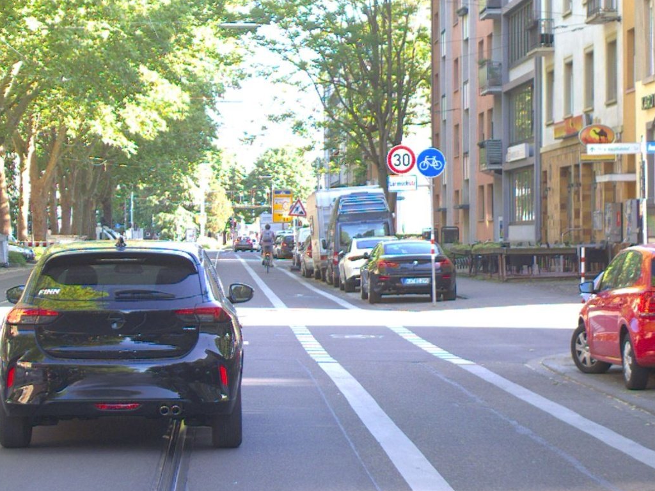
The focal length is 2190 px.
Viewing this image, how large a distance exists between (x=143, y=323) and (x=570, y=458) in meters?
3.40

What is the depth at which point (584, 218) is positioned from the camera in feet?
223

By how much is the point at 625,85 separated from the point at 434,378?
123ft

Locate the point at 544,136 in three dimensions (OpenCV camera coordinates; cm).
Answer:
(753, -376, 7653)

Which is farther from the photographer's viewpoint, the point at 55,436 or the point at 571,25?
the point at 571,25

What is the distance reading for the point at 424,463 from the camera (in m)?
14.8

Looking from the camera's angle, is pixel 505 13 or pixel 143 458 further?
pixel 505 13

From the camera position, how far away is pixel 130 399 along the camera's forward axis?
14.2 m

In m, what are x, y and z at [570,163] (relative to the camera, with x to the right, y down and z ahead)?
(7.72, -2.57, 69.82)

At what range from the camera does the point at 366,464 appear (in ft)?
48.4

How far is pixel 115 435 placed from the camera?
14.2 meters

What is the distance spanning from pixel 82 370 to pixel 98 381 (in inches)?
6.8

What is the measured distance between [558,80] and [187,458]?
190ft

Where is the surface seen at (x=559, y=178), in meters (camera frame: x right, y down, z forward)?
(7.57, -2.19, 71.97)

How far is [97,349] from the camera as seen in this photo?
14294mm

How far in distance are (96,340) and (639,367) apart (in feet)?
30.3

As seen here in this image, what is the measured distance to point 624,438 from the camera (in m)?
17.3

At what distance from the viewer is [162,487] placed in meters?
13.3

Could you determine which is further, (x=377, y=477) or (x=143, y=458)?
(x=143, y=458)

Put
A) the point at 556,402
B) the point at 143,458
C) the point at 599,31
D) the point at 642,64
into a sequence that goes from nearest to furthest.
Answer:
the point at 143,458, the point at 556,402, the point at 642,64, the point at 599,31

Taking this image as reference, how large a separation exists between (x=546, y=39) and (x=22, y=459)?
6213cm

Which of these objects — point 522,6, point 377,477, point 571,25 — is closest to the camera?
point 377,477

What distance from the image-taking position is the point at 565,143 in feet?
234
